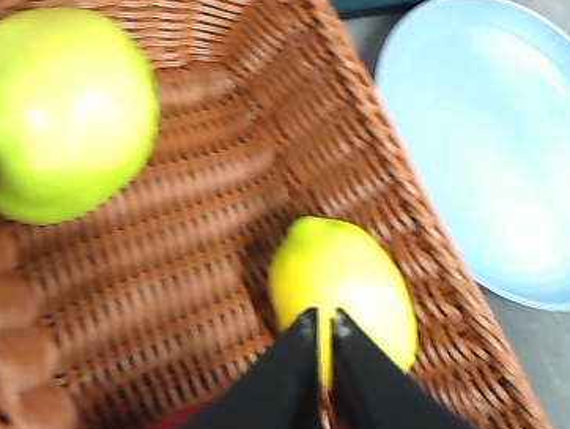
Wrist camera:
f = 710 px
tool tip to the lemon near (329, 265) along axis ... 0.137 m
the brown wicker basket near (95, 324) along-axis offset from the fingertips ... 0.134 m
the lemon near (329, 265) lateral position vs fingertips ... right by 0.002 m
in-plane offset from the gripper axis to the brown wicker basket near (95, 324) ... left by 0.092 m, down by 0.080 m
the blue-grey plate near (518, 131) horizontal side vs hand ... right
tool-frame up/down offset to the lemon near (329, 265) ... down by 0.055 m
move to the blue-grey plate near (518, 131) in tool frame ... right by 0.124 m, down by 0.056 m, forward by 0.327 m
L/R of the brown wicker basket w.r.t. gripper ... left
